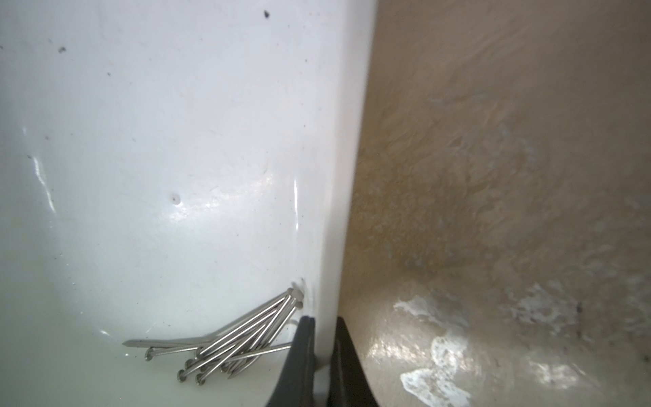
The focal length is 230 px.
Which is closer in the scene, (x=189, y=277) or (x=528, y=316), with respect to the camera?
(x=528, y=316)

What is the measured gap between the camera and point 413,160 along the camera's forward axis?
116 mm

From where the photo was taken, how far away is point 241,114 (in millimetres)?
115

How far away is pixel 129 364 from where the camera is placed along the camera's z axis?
14.0 cm

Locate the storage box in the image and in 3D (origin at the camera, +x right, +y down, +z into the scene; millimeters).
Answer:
[158,141], at (-90, -31, 126)

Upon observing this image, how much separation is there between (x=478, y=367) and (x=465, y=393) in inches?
0.57

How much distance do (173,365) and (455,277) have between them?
16.7cm

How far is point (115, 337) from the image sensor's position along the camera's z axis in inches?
5.66

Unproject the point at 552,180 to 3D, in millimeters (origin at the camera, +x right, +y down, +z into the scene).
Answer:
(93, -8, 91)

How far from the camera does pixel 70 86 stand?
127mm

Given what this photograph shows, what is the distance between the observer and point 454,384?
4.30 inches

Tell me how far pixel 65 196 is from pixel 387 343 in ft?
0.682

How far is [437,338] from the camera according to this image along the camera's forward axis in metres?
0.112

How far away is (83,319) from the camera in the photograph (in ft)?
0.462

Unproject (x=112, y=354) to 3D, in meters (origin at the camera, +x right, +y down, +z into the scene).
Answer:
(-0.130, 0.088, 0.141)

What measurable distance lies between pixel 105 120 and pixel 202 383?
15.2 centimetres

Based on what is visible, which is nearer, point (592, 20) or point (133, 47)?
point (592, 20)
